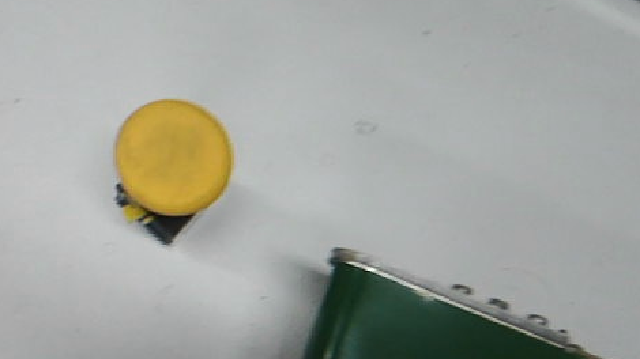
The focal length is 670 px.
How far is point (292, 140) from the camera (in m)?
0.30
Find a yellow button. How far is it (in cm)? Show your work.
Location: (174, 155)
Edge pixels: (116, 157), (232, 157)
Apparent size = 232 - 116 = 116 px
Actual size ≈ 3.7 cm
Distance = focal length * actual size / apparent size = 670 * 3.7 / 116 = 21.4 cm
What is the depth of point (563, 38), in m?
0.32
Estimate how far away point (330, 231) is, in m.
0.29
